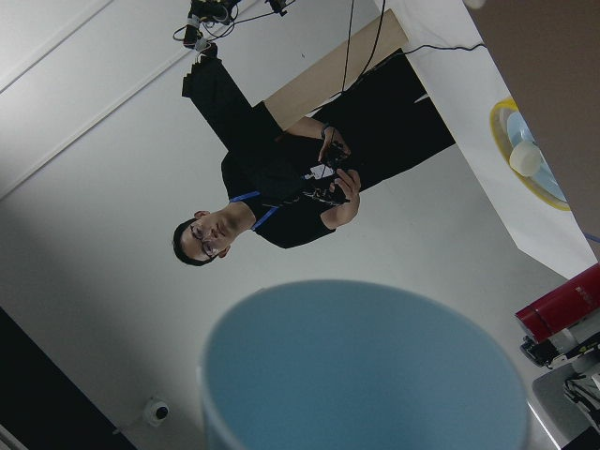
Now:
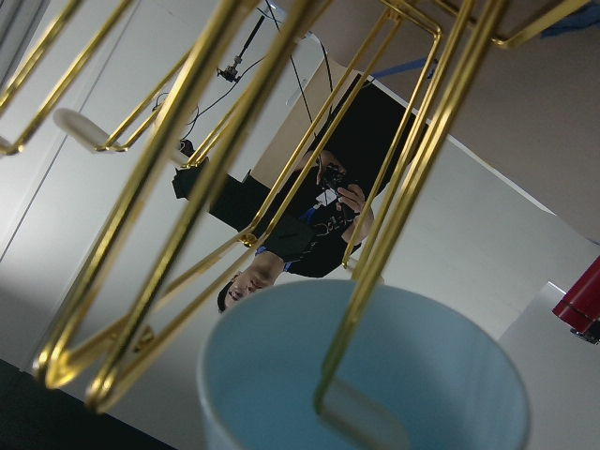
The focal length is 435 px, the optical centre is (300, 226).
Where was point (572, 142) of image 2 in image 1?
out of view
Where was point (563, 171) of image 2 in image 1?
out of view
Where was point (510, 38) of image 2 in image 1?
out of view
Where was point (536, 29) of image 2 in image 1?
out of view
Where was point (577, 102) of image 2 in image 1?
out of view
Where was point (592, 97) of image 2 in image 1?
out of view
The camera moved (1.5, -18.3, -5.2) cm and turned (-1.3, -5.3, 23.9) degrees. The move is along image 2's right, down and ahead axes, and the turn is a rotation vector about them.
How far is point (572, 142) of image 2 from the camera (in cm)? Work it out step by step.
Same point in image 1: out of view, so can't triangulate
Estimated depth ≈ 32.2 cm
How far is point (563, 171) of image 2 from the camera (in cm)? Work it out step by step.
Same point in image 1: out of view, so can't triangulate
Estimated depth ≈ 40.2 cm
